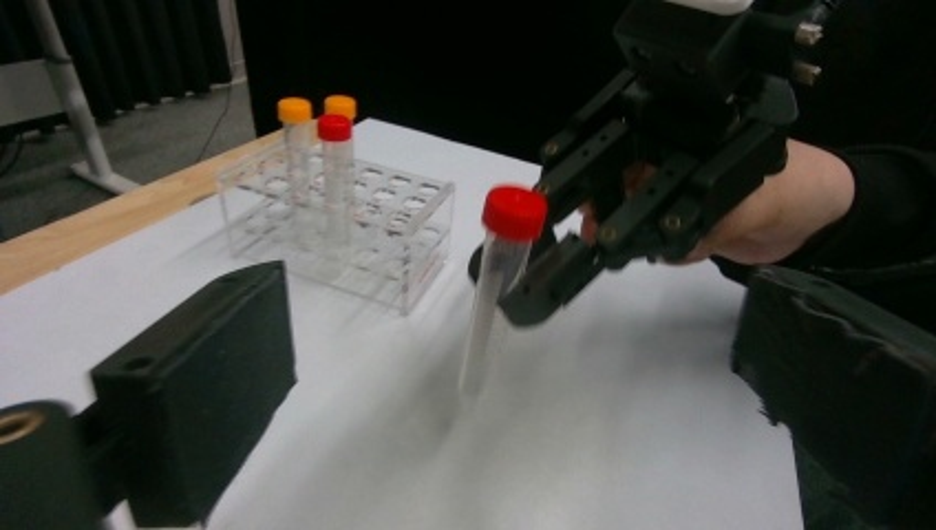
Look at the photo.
1. Please work out how wide the red cap at pixel (515, 204) is. Measure in centimeters.
About 2.1 cm.
